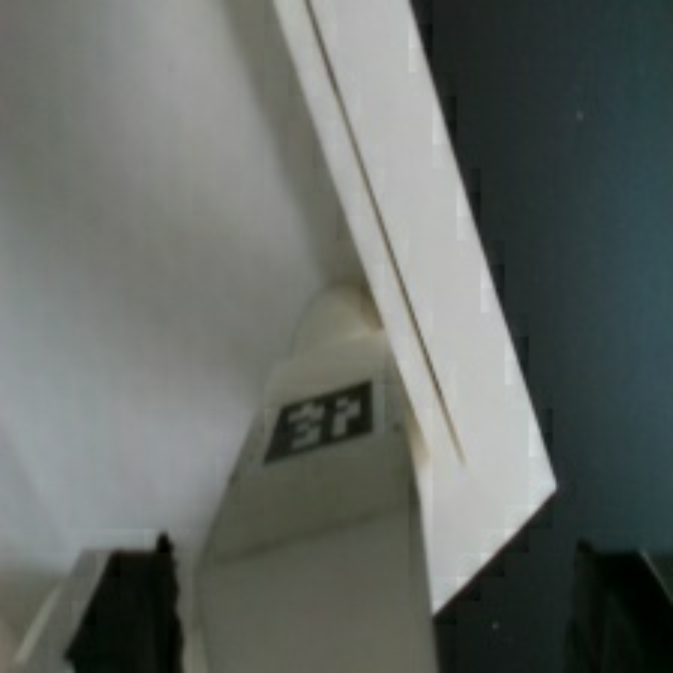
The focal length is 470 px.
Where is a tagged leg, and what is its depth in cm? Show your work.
Position in the image: (316, 497)
Endpoints: (225, 495), (414, 478)
Size in the image = √((414 - 225)² + (495 - 478)²) = 190 px
Actual size ≈ 4.0 cm
Depth = focal length × actual size / size in the image = 470 × 4.0 / 190 = 9.9 cm
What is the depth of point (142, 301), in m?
0.154
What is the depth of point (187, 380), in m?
0.158
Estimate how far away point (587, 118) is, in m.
0.149
